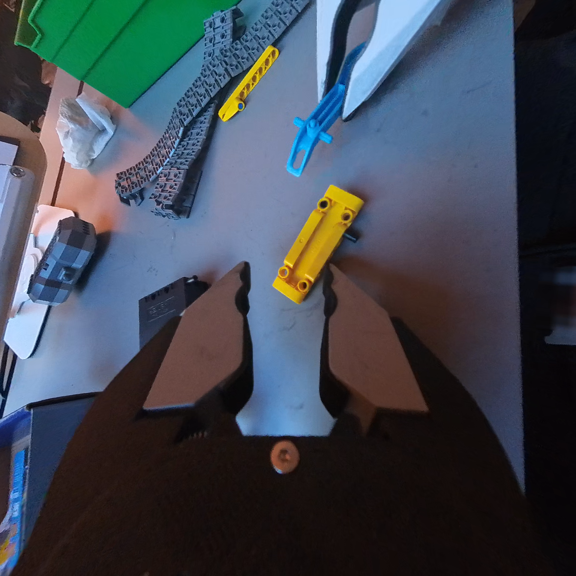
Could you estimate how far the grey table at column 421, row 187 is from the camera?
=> In camera coordinates, the grey table at column 421, row 187 has a depth of 13.6 centimeters.
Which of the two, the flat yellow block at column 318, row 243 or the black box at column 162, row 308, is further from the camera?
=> Of the flat yellow block at column 318, row 243 and the black box at column 162, row 308, the one with the larger depth is the black box.
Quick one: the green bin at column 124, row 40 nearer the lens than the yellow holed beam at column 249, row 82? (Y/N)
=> N.
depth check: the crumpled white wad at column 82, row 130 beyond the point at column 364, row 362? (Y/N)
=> Y.
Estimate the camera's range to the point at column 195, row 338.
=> The distance from the camera to the point at column 195, row 338 is 8.3 centimeters.
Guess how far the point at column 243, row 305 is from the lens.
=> The distance between the lens and the point at column 243, row 305 is 11.1 centimeters.
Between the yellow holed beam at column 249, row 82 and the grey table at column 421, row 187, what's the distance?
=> A straight line from the yellow holed beam at column 249, row 82 to the grey table at column 421, row 187 would be 18.1 centimeters long.
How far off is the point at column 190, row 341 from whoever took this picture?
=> Along the camera's viewing axis, the point at column 190, row 341 is 8.2 centimeters out.
